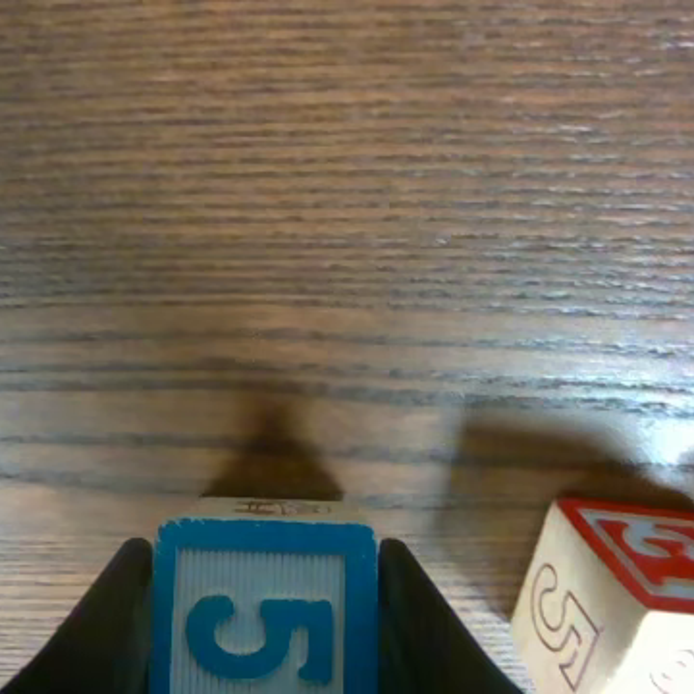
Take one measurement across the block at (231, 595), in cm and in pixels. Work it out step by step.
Real span ≈ 3.0 cm
Edges: (153, 595), (376, 595)
Apparent span = 376 − 153 = 223 px
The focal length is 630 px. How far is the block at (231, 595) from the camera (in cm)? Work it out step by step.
Depth = focal length × real span / apparent span = 630 × 3.0 / 223 = 8.5 cm
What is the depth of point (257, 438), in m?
0.111
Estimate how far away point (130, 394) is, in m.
0.108
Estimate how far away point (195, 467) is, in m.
0.112
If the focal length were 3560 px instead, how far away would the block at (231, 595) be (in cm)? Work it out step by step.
Depth = focal length × real span / apparent span = 3560 × 3.0 / 223 = 47.9 cm
